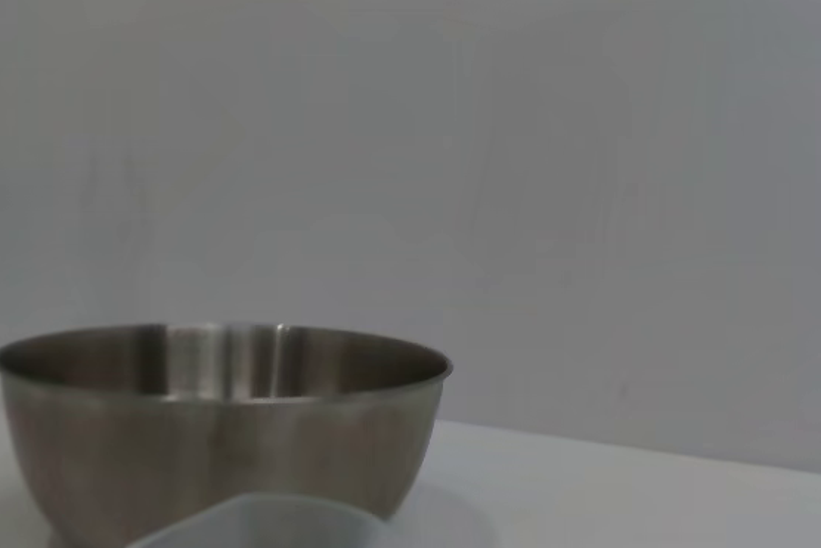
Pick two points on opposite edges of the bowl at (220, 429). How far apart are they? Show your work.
True span ≈ 20.0 cm
Opposite edges: (16, 457), (442, 391)
Span in pixels = √((442 − 16)² + (457 − 391)²) = 431 px
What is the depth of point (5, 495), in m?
0.519
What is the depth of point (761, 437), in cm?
62.7
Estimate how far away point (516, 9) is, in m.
0.671
